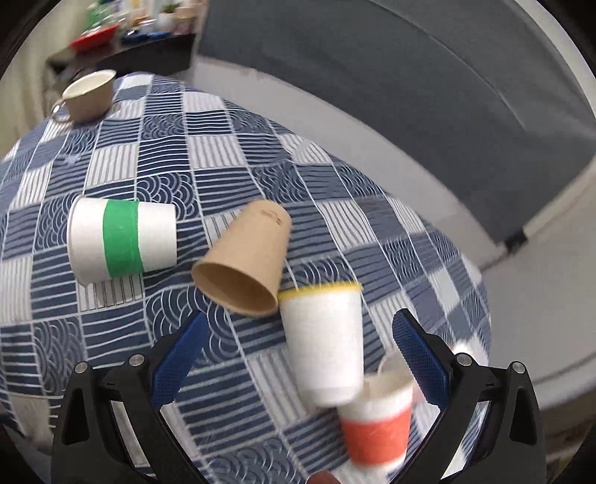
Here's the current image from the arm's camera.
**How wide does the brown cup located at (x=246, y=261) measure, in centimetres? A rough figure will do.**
6

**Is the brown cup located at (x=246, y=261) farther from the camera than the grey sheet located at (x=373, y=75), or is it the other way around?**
grey sheet

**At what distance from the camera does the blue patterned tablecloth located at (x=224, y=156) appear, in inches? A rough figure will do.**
11

